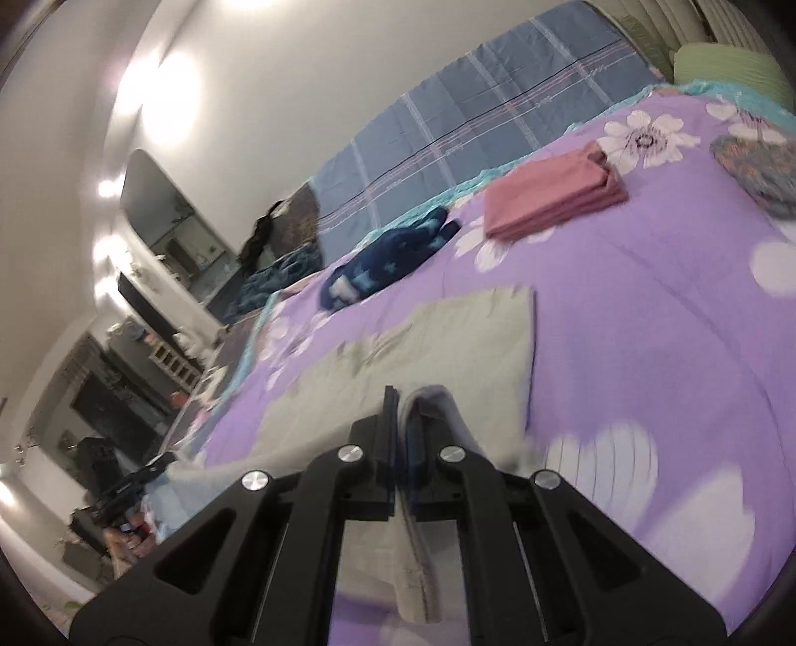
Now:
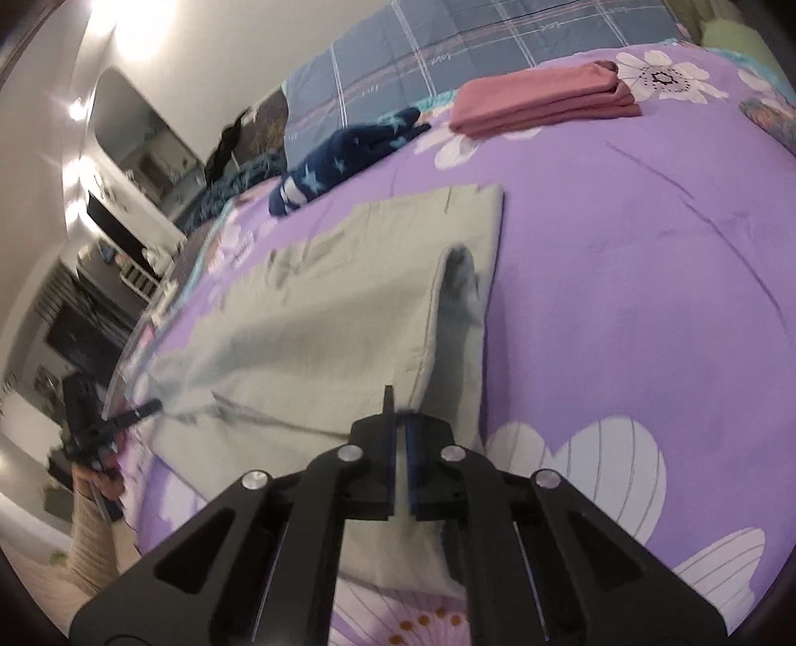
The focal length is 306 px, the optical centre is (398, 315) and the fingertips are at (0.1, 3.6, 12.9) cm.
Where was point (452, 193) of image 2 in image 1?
[496, 296]
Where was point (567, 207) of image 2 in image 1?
[578, 298]
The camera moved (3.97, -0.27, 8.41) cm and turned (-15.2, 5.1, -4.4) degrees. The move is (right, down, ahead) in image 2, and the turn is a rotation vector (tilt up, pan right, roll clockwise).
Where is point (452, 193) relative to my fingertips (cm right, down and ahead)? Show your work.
Match in image 1: (496, 296)
Lens distortion: too large to triangulate
Depth ≈ 22.9 cm
Right of the camera ≈ 4.3 cm
Down from the camera ≈ -9.7 cm
Offset = (right, down, depth) - fingertips = (4.3, -9.7, 22.9) - (0.1, 3.6, 12.9) = (4.2, -13.3, 10.0) cm
Between the fingers? no
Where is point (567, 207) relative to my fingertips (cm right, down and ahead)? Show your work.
Match in image 1: (578, 298)
Lens distortion: too large to triangulate
Depth ≈ 15.5 cm
Right of the camera ≈ 10.1 cm
Down from the camera ≈ -6.5 cm
Offset = (right, down, depth) - fingertips = (10.1, -6.5, 15.5) - (0.1, 3.6, 12.9) = (10.0, -10.1, 2.6) cm
Between the fingers? no
